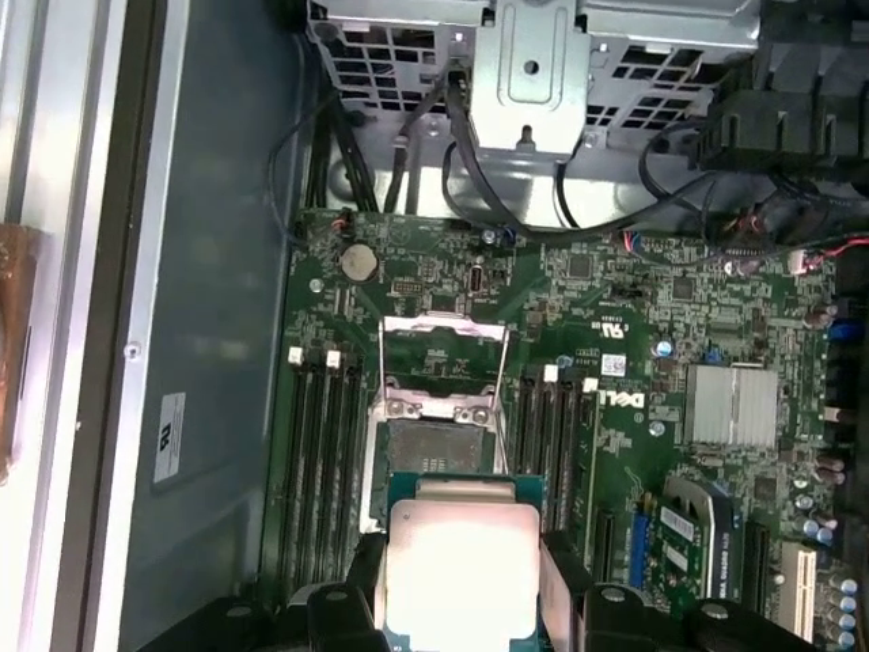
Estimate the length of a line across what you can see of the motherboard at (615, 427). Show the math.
True size ≈ 30.1 cm
Edges: (276, 405), (823, 441)
Size in pixels = √((823 - 276)² + (441 - 405)²) = 548 px
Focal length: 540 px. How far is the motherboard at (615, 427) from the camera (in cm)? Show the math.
Distance = focal length · true size / size in pixels = 540 · 30.1 / 548 = 29.7 cm
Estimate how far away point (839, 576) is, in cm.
28.1
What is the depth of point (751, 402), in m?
0.283
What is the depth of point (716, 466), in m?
0.292
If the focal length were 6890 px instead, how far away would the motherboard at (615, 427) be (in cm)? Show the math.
Distance = focal length · true size / size in pixels = 6890 · 30.1 / 548 = 378.4 cm
